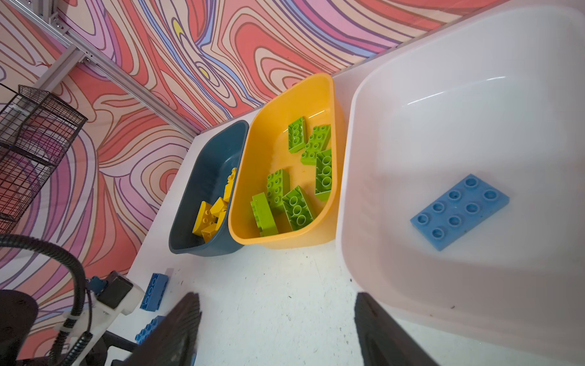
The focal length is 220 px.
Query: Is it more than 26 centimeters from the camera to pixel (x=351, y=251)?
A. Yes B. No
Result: B
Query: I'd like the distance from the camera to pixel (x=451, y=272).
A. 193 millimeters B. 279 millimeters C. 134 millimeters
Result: A
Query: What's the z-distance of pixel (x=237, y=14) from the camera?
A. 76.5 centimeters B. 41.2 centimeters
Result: B
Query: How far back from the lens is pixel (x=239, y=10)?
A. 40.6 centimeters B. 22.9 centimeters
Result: A
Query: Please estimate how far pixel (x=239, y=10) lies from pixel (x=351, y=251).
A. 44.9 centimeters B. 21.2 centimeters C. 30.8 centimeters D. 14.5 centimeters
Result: A
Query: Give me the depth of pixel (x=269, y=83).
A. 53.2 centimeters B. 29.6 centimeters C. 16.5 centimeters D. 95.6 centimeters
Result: A
